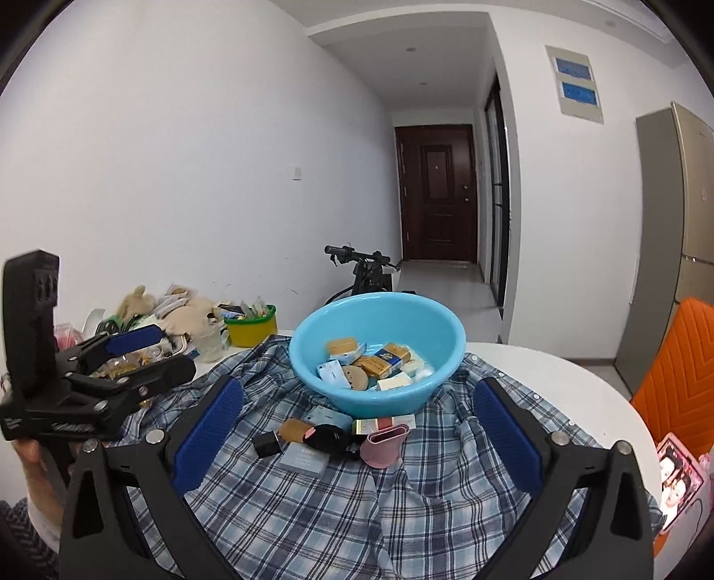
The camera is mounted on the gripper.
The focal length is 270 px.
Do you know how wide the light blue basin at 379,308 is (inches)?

It's about 10.1 in across.

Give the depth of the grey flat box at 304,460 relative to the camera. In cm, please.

It's roughly 31.1 cm from the lens.

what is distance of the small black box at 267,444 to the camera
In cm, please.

The small black box at 267,444 sits about 32.7 cm away.

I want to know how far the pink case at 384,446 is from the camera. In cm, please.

The camera is 29.8 cm from the pink case at 384,446.

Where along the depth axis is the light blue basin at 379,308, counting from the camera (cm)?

It's 55.5 cm away.

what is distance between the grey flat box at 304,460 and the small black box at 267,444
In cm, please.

Around 5.8 cm, point to point.

